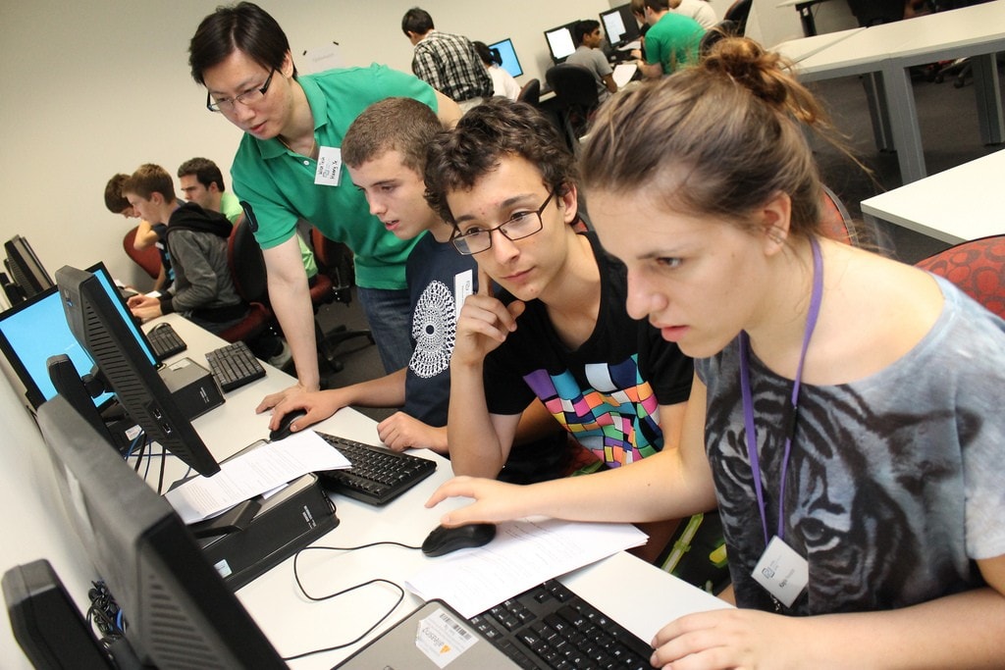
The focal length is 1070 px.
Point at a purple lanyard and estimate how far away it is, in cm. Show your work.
Location: (795, 393)
Opposite edges: (765, 544), (813, 237)
Size in pixels = sqrt((813 - 765)**2 + (544 - 237)**2) = 311 px
True size ~ 31.3 cm
Depth = focal length * true size / size in pixels = 1070 * 31.3 / 311 = 107.7 cm
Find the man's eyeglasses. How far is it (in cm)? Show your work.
Location: (506, 228)
Opposite edges: (456, 248), (554, 196)
Size in pixels = sqrt((554 - 456)**2 + (248 - 196)**2) = 111 px
True size ~ 14.2 cm
Depth = focal length * true size / size in pixels = 1070 * 14.2 / 111 = 136.9 cm
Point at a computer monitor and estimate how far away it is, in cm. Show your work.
Location: (129, 366)
Opposite edges: (63, 267), (203, 474)
Size in pixels = sqrt((203 - 63)**2 + (474 - 267)**2) = 250 px
True size ~ 30.9 cm
Depth = focal length * true size / size in pixels = 1070 * 30.9 / 250 = 132.3 cm
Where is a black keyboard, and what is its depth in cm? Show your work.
Location: (374, 471)
Opposite edges: (316, 472), (430, 474)
Size in pixels = sqrt((430 - 316)**2 + (474 - 472)**2) = 114 px
True size ~ 16.1 cm
Depth = focal length * true size / size in pixels = 1070 * 16.1 / 114 = 151.1 cm
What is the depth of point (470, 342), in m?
1.440
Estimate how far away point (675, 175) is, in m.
0.974
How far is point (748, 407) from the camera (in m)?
1.082
